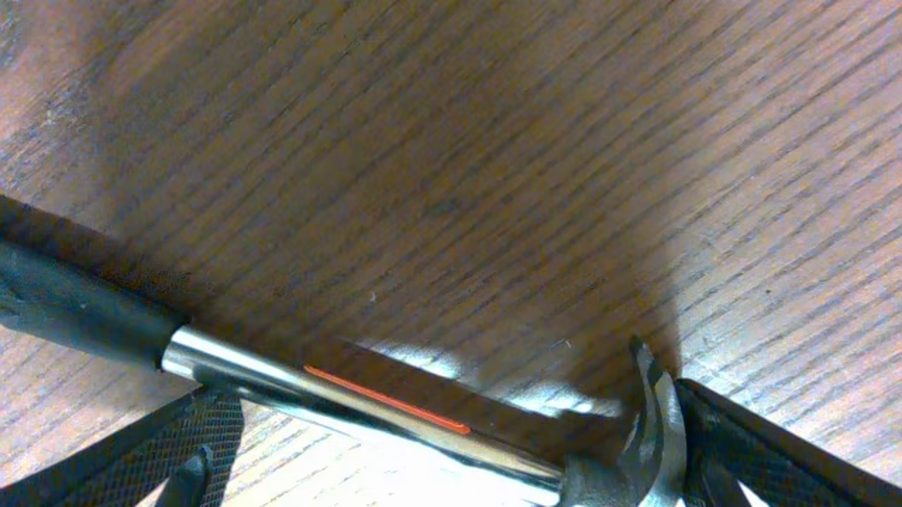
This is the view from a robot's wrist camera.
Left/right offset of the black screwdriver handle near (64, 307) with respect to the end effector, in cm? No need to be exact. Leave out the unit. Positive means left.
7
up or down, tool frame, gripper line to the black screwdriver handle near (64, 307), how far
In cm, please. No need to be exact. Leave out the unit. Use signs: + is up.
3
